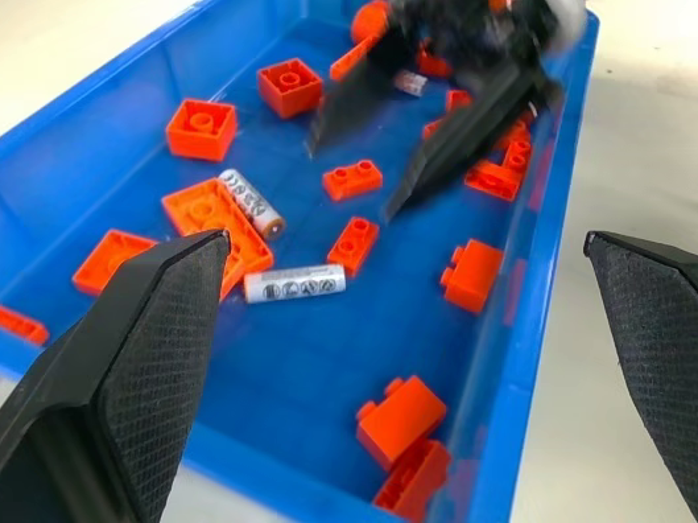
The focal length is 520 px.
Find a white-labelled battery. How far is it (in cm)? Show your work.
Pixel: (318, 279)
Opposite edges: (244, 289), (344, 277)
Size in the image = sqrt((344 - 244)**2 + (289 - 277)**2) = 101 px
True size ~ 4.4 cm
Distance = focal length * true size / size in the image = 520 * 4.4 / 101 = 22.7 cm
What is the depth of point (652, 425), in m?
0.080
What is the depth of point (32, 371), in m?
0.061
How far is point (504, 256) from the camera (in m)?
0.246
